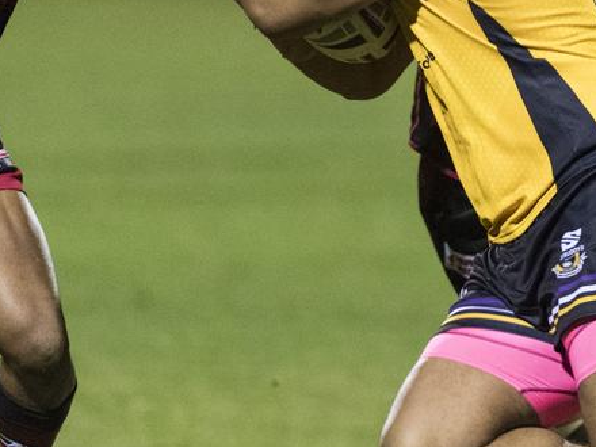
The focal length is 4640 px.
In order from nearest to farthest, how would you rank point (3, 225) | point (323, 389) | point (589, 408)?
point (589, 408)
point (3, 225)
point (323, 389)

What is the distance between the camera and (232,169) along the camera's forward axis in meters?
28.1

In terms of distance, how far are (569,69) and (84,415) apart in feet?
24.1

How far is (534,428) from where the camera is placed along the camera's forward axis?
10409 mm

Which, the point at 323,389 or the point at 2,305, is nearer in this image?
the point at 2,305

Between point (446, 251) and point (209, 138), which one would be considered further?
point (209, 138)

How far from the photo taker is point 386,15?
35.5ft

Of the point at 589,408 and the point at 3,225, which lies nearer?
the point at 589,408

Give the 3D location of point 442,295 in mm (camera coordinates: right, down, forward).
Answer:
(661, 332, 21251)

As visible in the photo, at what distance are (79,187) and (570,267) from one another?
16748mm

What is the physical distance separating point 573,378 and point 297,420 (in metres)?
7.04

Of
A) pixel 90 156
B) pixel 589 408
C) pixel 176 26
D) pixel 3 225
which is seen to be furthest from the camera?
pixel 176 26

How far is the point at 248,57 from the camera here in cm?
3946

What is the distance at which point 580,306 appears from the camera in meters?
9.79

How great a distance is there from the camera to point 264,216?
82.5 feet

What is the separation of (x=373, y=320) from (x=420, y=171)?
8.26 metres

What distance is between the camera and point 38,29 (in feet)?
139

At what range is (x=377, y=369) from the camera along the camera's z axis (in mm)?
18480

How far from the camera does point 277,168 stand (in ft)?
92.8

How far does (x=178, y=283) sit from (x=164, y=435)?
207 inches

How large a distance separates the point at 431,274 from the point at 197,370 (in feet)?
12.3

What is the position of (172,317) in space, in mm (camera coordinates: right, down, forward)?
(-553, 415, 20479)

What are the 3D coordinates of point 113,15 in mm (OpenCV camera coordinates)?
(-1809, -2034, 45355)
